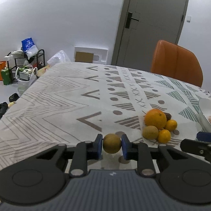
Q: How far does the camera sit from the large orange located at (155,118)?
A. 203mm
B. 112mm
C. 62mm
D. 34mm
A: A. 203mm
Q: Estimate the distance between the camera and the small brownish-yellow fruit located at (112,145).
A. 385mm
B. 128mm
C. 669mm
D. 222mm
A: B. 128mm
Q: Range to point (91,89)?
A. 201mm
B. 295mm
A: B. 295mm
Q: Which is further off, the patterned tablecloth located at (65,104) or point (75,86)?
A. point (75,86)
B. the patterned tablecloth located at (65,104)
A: A. point (75,86)
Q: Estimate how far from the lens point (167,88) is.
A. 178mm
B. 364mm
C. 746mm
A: B. 364mm
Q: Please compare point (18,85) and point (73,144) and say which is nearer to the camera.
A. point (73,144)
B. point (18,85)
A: A. point (73,144)
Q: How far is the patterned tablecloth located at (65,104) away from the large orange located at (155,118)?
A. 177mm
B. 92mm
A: A. 177mm
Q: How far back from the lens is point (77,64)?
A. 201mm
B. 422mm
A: B. 422mm
